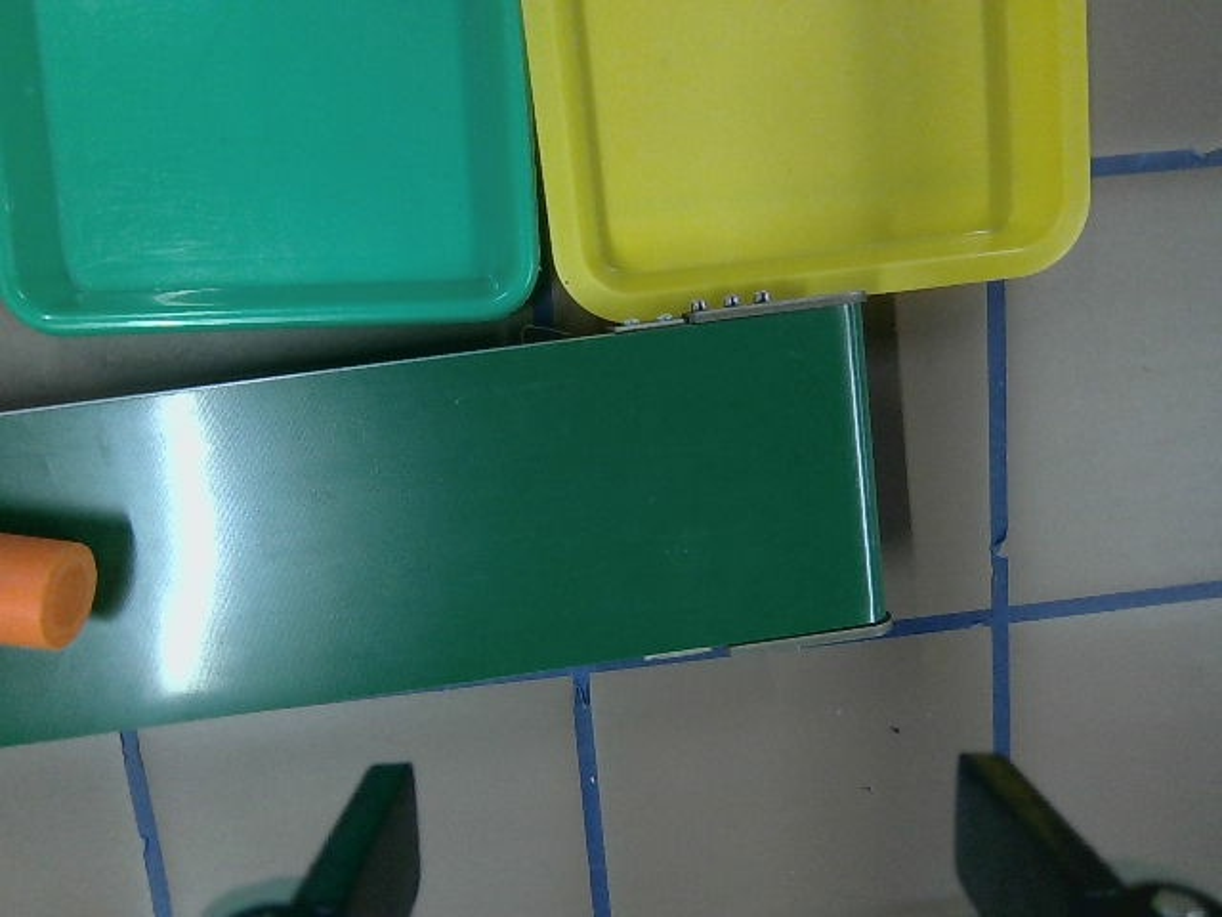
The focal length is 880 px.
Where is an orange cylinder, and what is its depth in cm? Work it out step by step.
Location: (48, 577)
Opposite edges: (48, 539), (48, 648)
Apparent size = 648 − 539 = 109 px
True size ≈ 4.5 cm
Distance = focal length × true size / apparent size = 880 × 4.5 / 109 = 36.3 cm
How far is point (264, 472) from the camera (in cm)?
39.0
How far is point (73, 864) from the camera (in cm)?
48.4
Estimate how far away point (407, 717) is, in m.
0.483
